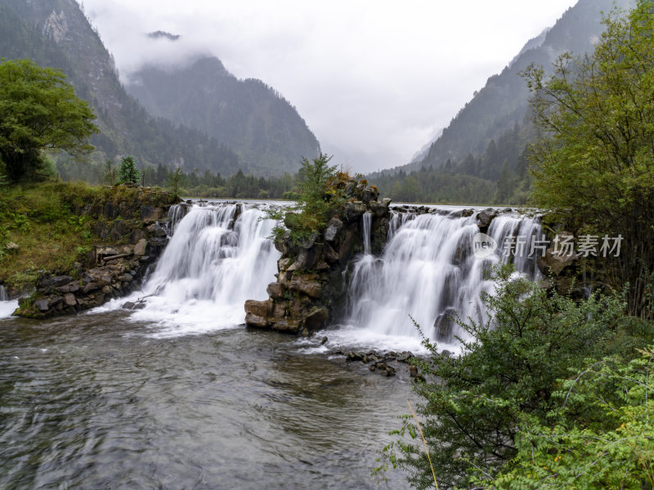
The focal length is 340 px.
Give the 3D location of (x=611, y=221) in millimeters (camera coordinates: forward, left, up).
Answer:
(11492, -9501, 777)

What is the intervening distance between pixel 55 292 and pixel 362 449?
18050mm

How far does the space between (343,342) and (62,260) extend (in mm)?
16902

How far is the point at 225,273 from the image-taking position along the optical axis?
2059 cm

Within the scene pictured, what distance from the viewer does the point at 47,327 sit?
15.1 m

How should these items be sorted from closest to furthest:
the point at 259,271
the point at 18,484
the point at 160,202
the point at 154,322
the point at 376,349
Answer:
the point at 18,484 → the point at 376,349 → the point at 154,322 → the point at 259,271 → the point at 160,202

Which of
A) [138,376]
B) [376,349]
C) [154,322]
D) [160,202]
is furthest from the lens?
[160,202]

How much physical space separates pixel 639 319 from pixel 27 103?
32.6m

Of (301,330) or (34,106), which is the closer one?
(301,330)

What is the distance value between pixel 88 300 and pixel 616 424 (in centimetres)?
2165

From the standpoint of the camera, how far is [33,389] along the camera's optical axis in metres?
9.56

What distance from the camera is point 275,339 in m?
15.0

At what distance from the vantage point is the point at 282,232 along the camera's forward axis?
1780 cm

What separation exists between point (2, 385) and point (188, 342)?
18.5 ft

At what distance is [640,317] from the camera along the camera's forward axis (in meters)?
10.5

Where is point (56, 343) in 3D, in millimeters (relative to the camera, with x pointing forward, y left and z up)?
(13242, 10382, -3785)

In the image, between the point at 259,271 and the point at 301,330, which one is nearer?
the point at 301,330

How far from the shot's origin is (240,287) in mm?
19906

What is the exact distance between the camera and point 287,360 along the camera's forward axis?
12648 millimetres

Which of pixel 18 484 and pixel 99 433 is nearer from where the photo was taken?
pixel 18 484

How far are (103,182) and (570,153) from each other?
35.1 meters

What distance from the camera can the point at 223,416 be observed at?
8719mm

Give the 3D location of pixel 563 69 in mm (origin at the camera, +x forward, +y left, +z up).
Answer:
(12109, -8316, 6190)
